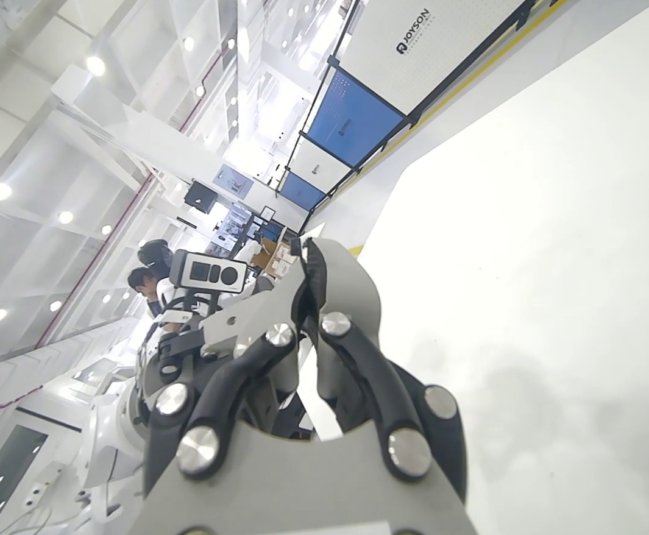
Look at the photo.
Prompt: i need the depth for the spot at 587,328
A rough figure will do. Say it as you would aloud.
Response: twenty centimetres

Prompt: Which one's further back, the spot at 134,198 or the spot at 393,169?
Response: the spot at 134,198

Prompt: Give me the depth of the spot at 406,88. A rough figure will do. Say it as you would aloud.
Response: two hundred sixty-four centimetres

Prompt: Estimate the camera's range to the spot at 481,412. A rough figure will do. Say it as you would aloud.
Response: twenty-three centimetres

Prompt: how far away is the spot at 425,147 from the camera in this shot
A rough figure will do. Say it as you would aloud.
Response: two hundred thirty-six centimetres

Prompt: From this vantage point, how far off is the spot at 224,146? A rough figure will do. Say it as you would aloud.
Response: six hundred seven centimetres

